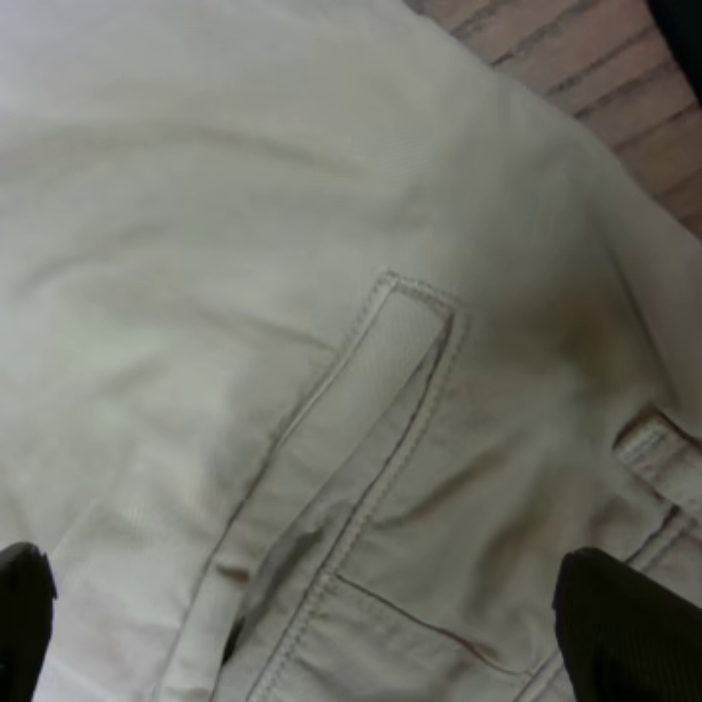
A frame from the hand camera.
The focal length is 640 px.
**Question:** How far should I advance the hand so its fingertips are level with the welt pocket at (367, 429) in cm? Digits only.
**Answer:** 6.3

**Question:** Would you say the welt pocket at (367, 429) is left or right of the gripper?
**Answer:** right

